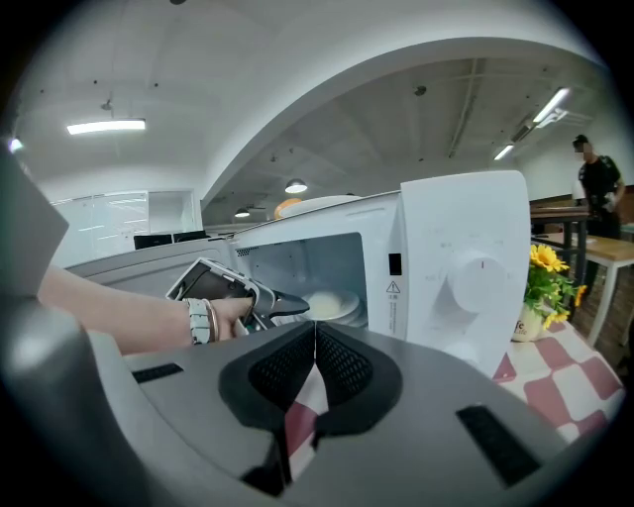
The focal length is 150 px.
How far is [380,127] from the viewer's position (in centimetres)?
250.2

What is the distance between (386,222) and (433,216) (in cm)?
4.9

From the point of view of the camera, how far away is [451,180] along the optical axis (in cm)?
7.6

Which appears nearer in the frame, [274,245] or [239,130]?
[274,245]

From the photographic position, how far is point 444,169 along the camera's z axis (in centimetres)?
335.7

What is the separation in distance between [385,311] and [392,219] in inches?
3.89

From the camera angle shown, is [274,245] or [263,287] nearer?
[263,287]

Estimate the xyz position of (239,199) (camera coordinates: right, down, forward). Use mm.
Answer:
(-2755, -1810, 4658)

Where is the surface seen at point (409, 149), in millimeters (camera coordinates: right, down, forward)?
(2442, -2767, 3180)

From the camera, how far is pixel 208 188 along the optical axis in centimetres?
225.8

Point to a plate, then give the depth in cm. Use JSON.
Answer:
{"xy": [332, 303], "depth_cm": 30.6}

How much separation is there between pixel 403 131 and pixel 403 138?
0.873ft

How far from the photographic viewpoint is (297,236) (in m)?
0.200

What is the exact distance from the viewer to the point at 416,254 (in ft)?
0.327

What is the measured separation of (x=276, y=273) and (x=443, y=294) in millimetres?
401

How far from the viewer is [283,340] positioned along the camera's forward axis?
0.247 ft

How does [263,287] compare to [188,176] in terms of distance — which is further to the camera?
[188,176]

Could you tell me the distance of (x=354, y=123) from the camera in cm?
241.8
